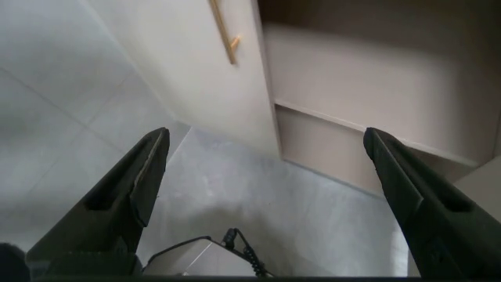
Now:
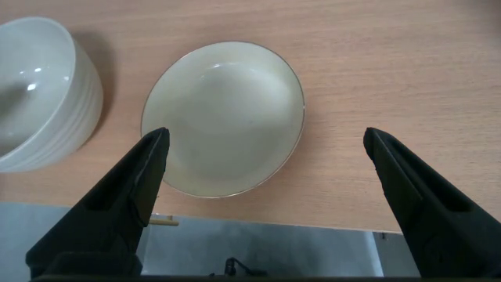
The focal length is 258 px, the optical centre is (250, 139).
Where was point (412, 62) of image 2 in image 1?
out of view
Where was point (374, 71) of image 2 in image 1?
out of view
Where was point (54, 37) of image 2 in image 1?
out of view
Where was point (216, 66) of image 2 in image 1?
out of view
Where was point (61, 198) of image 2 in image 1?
out of view
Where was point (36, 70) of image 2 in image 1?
out of view
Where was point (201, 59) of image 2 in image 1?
out of view
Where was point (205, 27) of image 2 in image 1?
out of view
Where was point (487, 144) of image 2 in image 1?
out of view
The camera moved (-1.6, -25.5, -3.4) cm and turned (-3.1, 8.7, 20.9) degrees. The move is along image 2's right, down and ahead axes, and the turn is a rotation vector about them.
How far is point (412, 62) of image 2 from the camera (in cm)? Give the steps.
Same point in image 1: out of view, so can't triangulate
Estimated depth ≈ 22.3 cm
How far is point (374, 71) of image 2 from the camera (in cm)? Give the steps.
Same point in image 1: out of view, so can't triangulate
Estimated depth ≈ 23.0 cm
